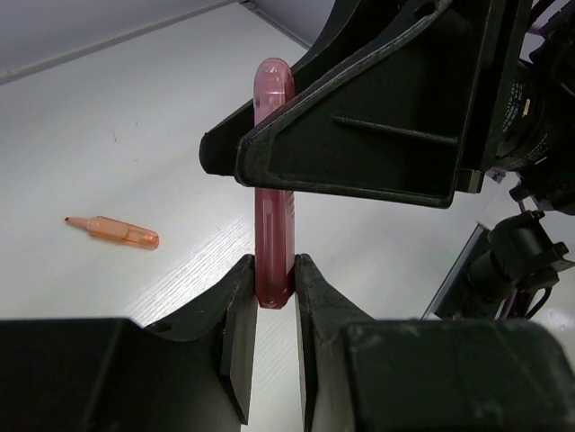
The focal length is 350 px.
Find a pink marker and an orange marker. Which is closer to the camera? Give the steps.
Pink marker: at (274, 89), depth: about 11.1 cm
Orange marker: at (101, 227), depth: about 43.5 cm
Depths: 11.1 < 43.5
Closer to the camera: pink marker
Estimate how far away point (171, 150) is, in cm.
53.4
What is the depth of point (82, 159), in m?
0.493
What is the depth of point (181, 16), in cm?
72.0
